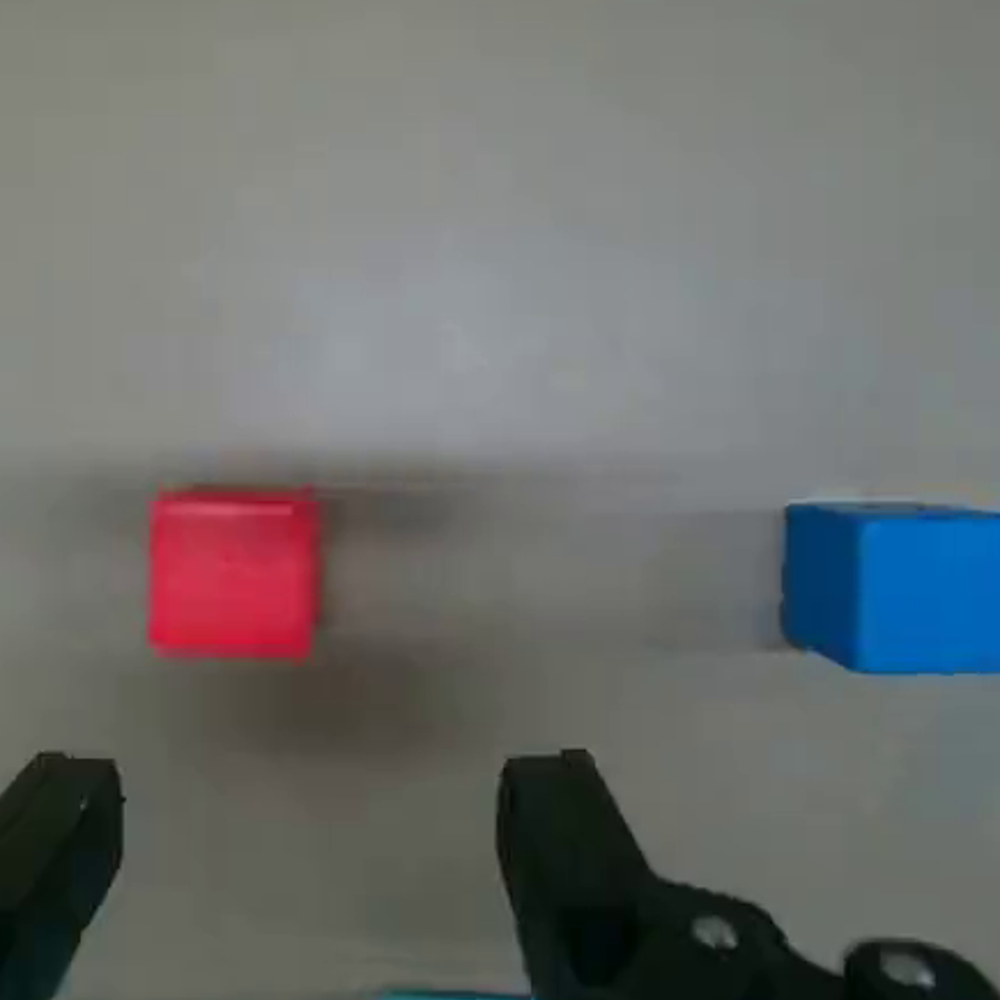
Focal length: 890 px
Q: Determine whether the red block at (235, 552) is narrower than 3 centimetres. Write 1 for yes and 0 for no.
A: 0
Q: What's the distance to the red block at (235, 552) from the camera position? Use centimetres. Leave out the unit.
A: 27.3
